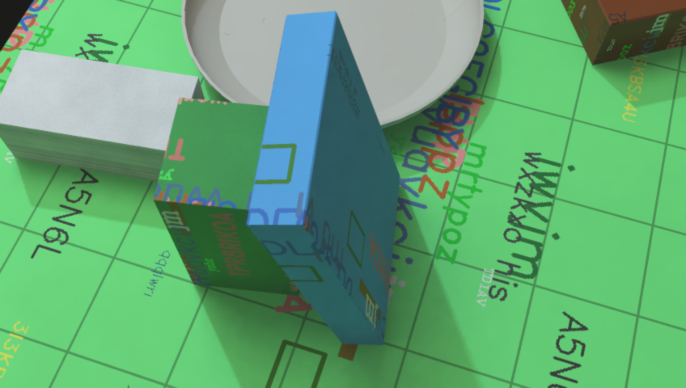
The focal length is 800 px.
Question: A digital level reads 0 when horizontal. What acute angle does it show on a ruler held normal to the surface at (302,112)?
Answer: 76 degrees

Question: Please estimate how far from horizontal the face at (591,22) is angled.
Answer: 90 degrees

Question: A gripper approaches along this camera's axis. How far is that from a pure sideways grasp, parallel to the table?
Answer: 63 degrees

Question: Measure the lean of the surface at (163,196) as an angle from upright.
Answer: 89 degrees

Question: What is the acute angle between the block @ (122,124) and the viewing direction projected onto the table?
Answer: 79 degrees

